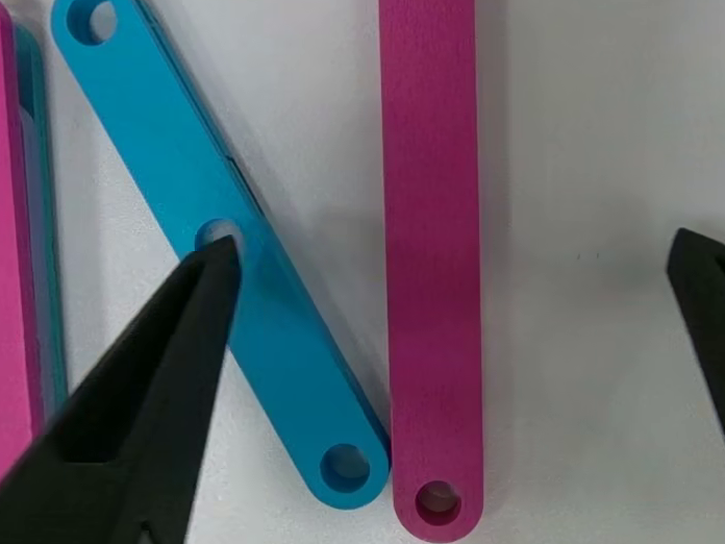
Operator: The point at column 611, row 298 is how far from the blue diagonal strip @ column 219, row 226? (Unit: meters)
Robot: Approx. 0.079 meters
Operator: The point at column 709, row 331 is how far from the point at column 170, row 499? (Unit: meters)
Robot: Approx. 0.083 meters
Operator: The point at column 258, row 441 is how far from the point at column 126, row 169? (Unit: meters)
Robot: Approx. 0.063 meters
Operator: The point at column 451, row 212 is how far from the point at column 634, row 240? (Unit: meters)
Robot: Approx. 0.036 meters
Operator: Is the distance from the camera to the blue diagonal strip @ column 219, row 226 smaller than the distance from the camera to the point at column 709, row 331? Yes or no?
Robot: No
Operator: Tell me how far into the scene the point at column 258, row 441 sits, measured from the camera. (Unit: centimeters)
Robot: Approx. 14.2 centimeters
